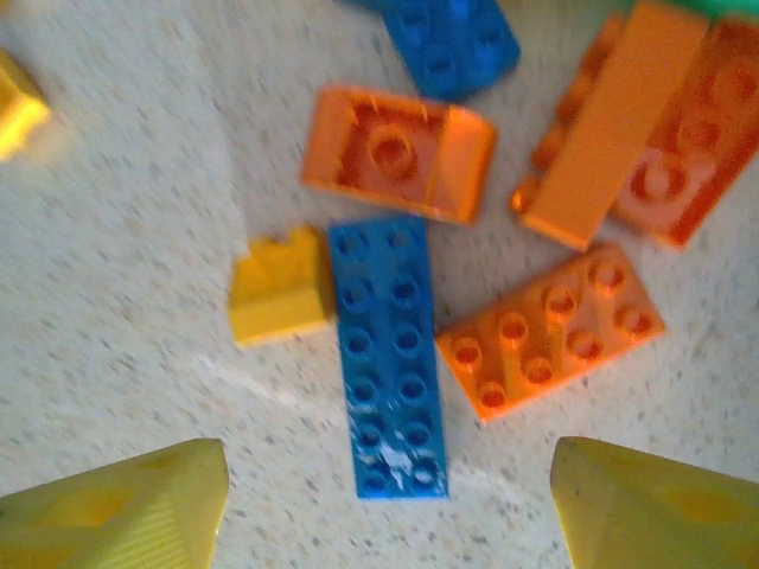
The forward offset of the long blue brick near (389, 356) from the gripper's fingertips along the gripper's axis is 5.8 centimetres.
In the gripper's forward direction, the gap from the tips to the yellow slope brick near (279, 287) measures 6.3 centimetres.
To bring the jaws onto the yellow slope brick near (279, 287) vertically in the wrist view, the gripper should travel 0.8 centimetres up.
The lateral offset of the orange plate near (552, 330) from the gripper fingertips is 5.1 centimetres right.
In the pointing direction, the distance still to close between the jaws and the orange plate near (552, 330) is 5.5 centimetres.
